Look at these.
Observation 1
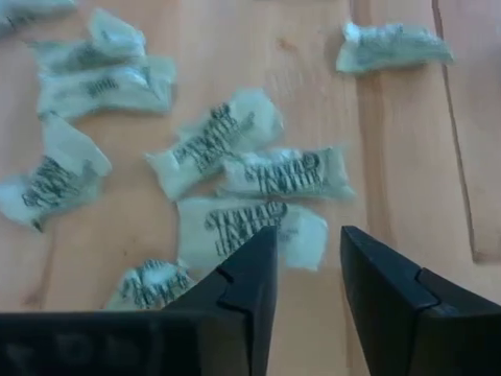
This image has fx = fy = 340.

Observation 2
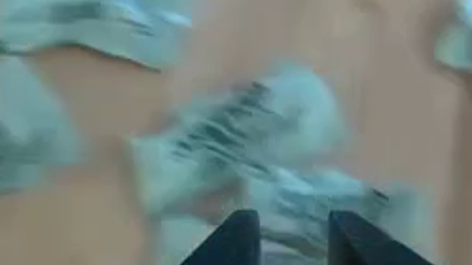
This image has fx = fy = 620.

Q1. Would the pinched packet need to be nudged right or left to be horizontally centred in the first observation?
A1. left

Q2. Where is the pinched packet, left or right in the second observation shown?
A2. left

